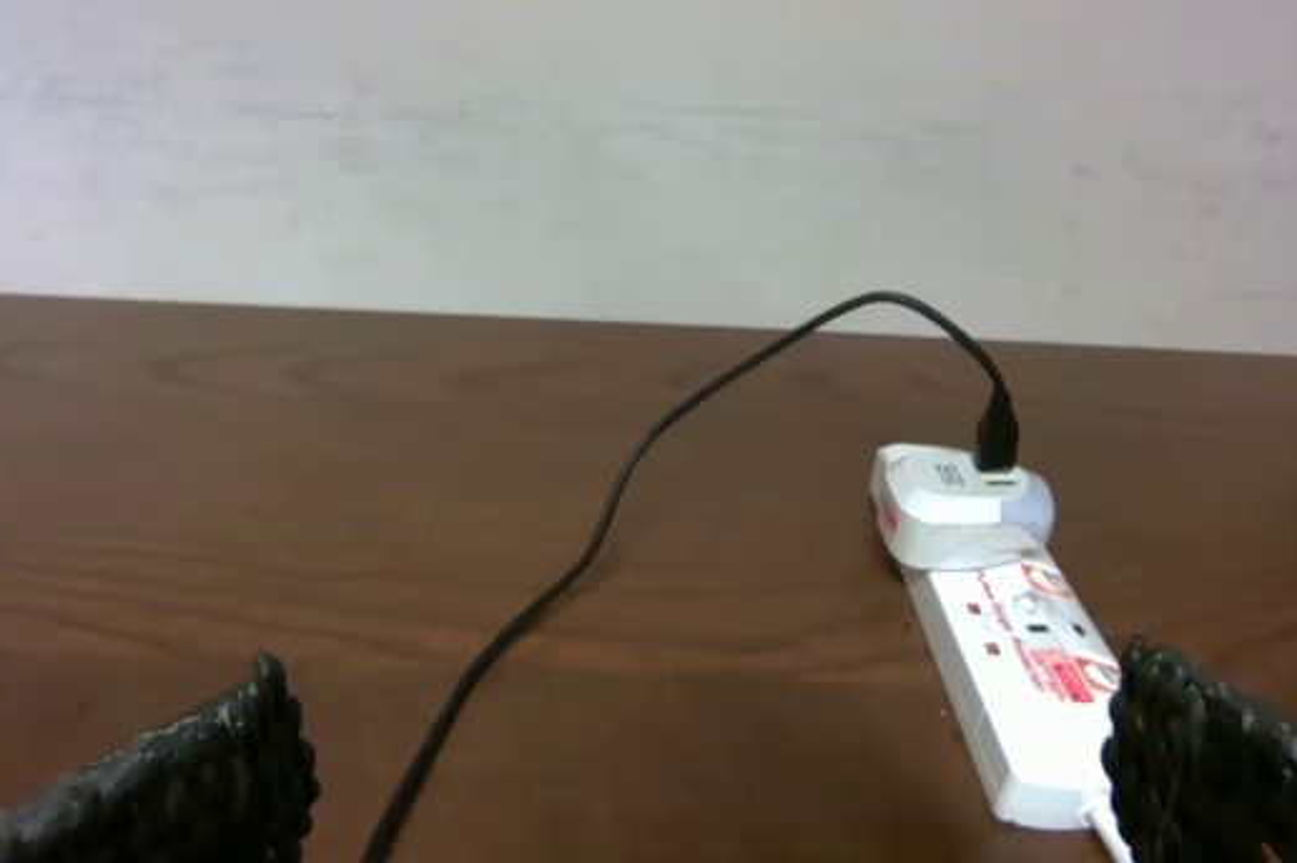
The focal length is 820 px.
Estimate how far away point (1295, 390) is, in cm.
57.3
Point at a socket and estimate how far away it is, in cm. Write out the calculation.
Pixel: (1029, 666)
Endpoints: (989, 568), (1088, 823)
Span in the image = sqrt((1088 - 989)^2 + (823 - 568)^2) = 274 px
Physical span: about 10.6 cm
Depth = focal length * physical span / span in the image = 820 * 10.6 / 274 = 31.7 cm
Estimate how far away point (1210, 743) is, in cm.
7.7
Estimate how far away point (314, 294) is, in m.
0.607
